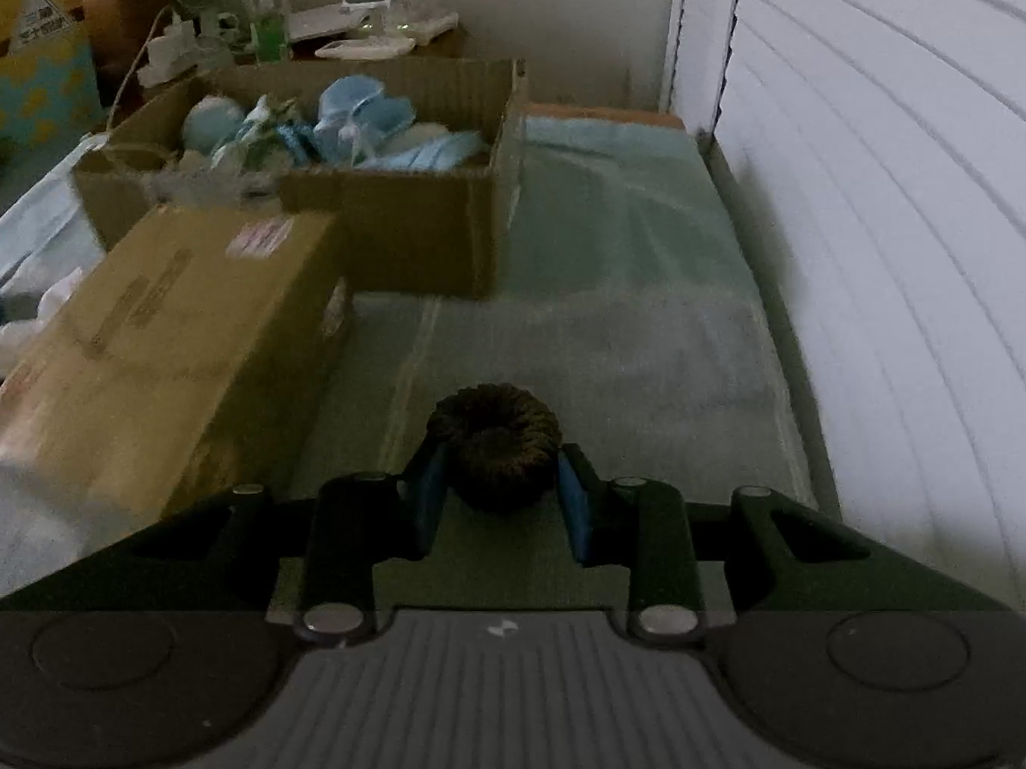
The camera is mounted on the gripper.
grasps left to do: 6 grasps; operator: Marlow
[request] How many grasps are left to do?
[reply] 6 grasps
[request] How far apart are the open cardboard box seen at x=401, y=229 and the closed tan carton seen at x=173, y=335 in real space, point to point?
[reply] 9.8 centimetres
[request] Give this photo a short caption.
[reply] Gripper with a dark ring-shaped item
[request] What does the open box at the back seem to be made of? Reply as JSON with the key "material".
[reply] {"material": "cardboard"}
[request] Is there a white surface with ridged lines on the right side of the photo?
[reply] Yes, there is.
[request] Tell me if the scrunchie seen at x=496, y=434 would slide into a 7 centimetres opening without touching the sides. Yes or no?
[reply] Yes
